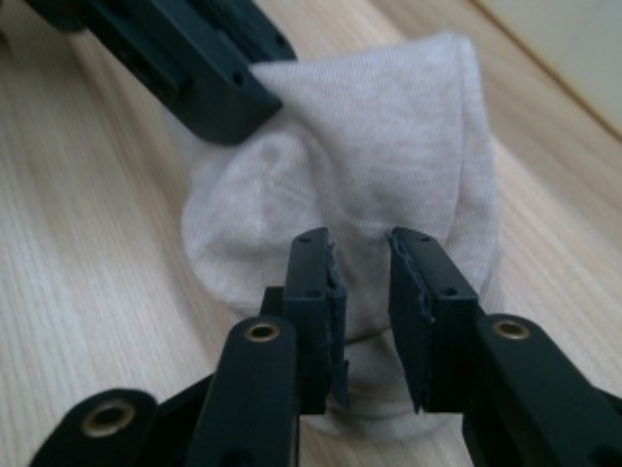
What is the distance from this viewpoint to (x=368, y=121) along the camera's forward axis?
9.9 cm

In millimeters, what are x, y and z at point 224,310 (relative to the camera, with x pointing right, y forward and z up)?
(-24, 121, -22)

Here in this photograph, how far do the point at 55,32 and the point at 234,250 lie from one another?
141 millimetres

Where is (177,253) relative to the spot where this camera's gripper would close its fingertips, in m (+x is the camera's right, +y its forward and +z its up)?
(-0.052, 0.016, 0.000)

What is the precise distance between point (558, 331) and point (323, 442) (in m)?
0.075

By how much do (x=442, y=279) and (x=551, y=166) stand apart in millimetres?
104

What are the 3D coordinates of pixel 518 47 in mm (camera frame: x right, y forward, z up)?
(88, 176, 79)

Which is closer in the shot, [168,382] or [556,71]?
[168,382]

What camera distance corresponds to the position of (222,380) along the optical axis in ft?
0.182

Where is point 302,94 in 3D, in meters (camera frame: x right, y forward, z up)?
(-0.002, 0.086, 0.028)

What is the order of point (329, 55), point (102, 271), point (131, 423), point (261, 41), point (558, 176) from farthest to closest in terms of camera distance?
point (329, 55) → point (558, 176) → point (102, 271) → point (261, 41) → point (131, 423)

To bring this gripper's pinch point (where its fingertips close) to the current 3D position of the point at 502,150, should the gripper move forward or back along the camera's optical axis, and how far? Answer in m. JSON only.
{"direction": "forward", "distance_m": 0.038}

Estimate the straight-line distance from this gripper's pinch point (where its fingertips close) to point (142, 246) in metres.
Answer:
0.065

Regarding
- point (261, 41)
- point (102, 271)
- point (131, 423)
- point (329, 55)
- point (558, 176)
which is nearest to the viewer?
point (131, 423)

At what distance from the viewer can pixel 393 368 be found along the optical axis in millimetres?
95

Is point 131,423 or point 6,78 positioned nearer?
point 131,423

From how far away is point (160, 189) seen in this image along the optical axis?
0.138m

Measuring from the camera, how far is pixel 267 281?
9.5 cm

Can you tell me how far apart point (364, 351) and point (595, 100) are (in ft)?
0.441

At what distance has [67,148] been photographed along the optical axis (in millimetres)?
144

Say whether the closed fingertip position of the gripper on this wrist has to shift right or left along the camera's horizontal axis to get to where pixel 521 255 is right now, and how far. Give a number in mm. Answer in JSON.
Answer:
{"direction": "right", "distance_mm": 55}

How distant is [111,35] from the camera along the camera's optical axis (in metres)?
0.090

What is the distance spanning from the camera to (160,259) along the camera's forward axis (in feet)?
0.418

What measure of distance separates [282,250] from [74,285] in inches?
2.70

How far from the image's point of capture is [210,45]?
0.298ft

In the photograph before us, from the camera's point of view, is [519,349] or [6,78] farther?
[6,78]

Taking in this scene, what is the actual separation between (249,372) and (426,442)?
0.071 m
